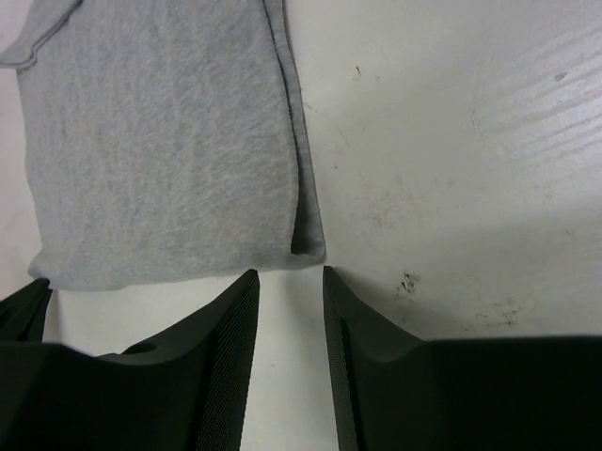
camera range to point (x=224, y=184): 18.9 cm
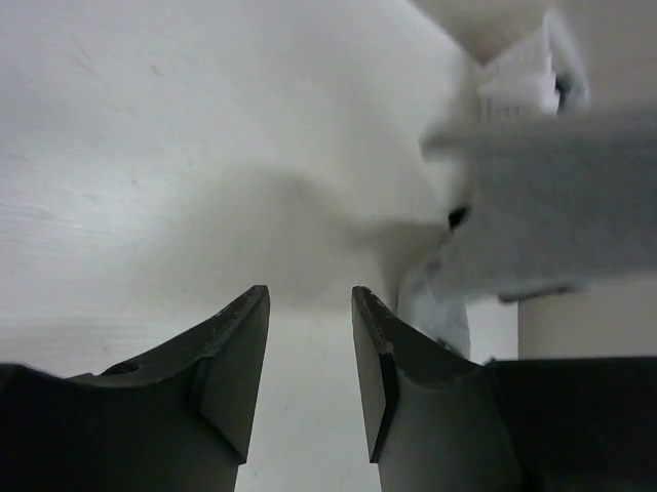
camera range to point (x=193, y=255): 27.1 cm
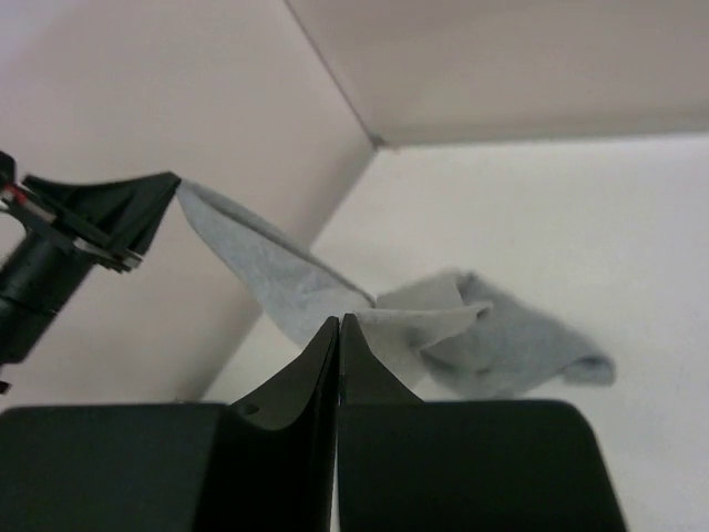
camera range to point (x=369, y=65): 87.1 cm
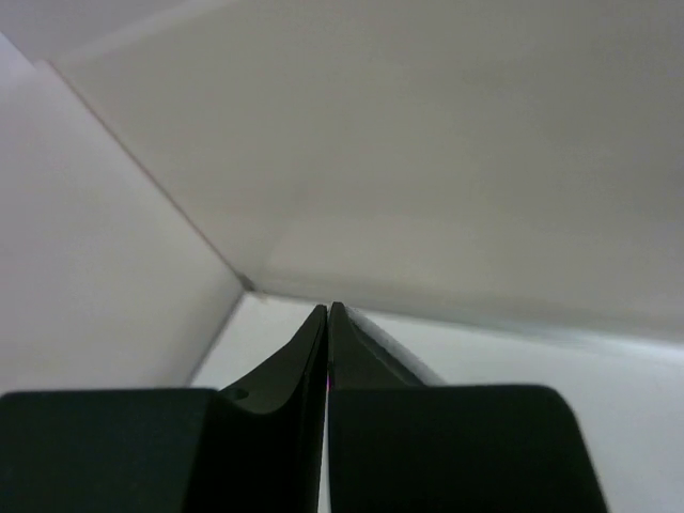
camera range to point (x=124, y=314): 79.8 cm
